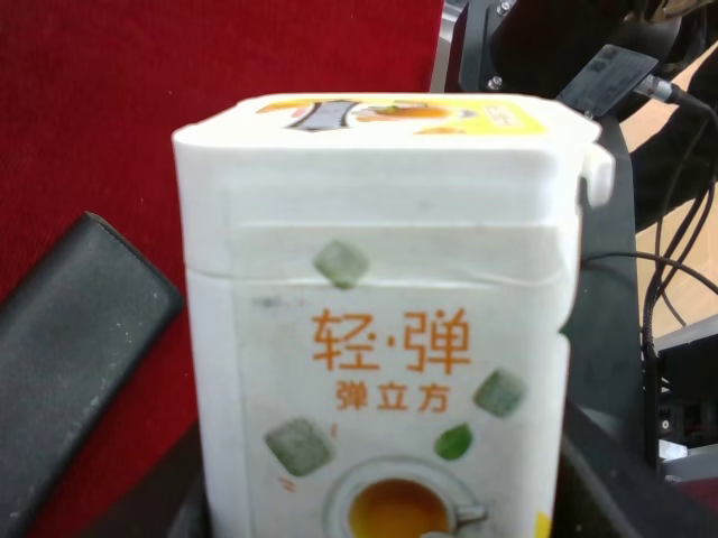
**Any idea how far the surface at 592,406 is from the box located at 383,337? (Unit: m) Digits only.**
0.448

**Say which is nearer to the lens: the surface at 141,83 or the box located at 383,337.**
box located at 383,337

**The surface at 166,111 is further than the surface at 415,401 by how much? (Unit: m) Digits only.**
0.351

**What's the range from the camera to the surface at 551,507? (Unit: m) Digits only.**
0.078

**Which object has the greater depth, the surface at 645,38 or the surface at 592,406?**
surface at 592,406

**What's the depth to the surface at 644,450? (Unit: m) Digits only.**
0.480

